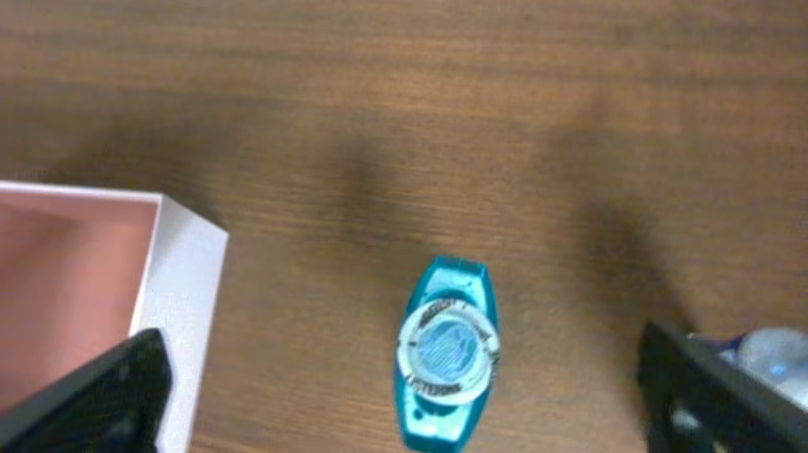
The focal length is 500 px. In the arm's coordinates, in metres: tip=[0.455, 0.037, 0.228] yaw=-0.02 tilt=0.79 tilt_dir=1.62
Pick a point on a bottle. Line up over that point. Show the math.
Bottle: pixel (449, 336)
Where the gripper would land: (399, 359)
Offset right in the picture ≈ 0.016 m
Offset up in the picture ≈ 0.006 m
Picture right, in the arm's axes = (cos(yaw), sin(yaw)) = (cos(-0.02), sin(-0.02)) = (1.000, -0.020)
Picture up, in the arm's axes = (-sin(yaw), cos(yaw)) = (0.020, 1.000)
Move = offset right × picture right + offset up × picture up = 0.016 × (1.000, -0.020) + 0.006 × (0.020, 1.000) = (0.016, 0.006) m
Goal = tip + move = (0.455, 0.037) + (0.016, 0.006) = (0.471, 0.043) m
Length of the move = √(0.016² + 0.006²) = 0.017 m
Lined up before moving (within 0.02 m)? 0.017 < 0.02, so yes
